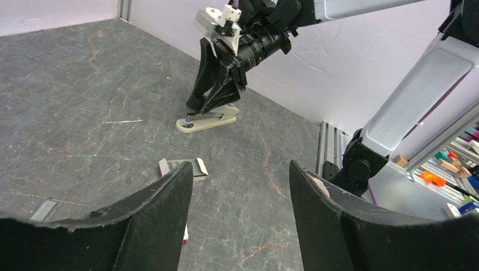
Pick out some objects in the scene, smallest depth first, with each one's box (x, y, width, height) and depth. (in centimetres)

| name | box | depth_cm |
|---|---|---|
| metal staple strip | [30, 200, 26, 21] | 29.7 |
| orange plastic tool | [421, 172, 25, 15] | 75.3 |
| wooden block | [438, 159, 21, 14] | 87.1 |
| wooden block | [457, 167, 15, 11] | 87.3 |
| wooden block | [435, 151, 13, 9] | 88.3 |

